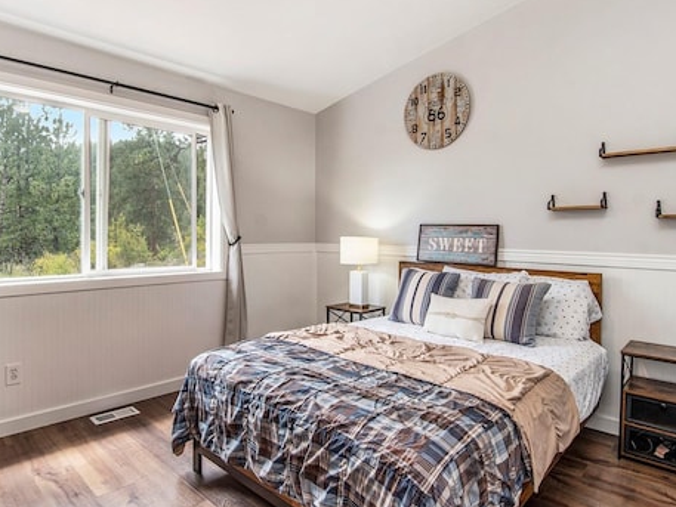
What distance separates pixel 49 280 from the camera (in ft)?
9.80

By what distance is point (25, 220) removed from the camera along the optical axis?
292cm

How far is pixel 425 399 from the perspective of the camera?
5.95 feet

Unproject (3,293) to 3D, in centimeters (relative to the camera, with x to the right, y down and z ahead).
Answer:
(-210, 25, 273)

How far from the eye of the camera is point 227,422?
2.11m

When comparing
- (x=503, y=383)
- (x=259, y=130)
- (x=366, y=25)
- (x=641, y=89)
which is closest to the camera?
(x=503, y=383)

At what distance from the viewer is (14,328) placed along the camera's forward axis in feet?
9.15

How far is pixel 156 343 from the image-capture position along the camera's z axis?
3524 millimetres

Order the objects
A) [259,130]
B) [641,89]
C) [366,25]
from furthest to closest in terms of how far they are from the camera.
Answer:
[259,130] → [366,25] → [641,89]

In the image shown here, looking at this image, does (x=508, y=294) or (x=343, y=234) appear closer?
(x=508, y=294)

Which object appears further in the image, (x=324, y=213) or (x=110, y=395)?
(x=324, y=213)

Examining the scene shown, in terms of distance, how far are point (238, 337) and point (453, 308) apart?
195cm

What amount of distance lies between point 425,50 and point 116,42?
245 cm

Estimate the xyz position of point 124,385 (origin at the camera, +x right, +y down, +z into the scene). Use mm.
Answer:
(-1622, 995, 3359)

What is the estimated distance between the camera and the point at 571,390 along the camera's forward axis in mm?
2273

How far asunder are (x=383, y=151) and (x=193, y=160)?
1.75 meters

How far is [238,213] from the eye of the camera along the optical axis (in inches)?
160

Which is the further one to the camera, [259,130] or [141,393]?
[259,130]

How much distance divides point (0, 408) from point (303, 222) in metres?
2.92

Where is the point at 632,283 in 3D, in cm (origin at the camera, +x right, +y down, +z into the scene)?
(189, 19, 291)

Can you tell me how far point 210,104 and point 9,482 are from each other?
2.94 m

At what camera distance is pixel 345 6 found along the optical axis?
3052 millimetres

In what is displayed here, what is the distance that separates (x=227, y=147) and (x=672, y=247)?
3.29m
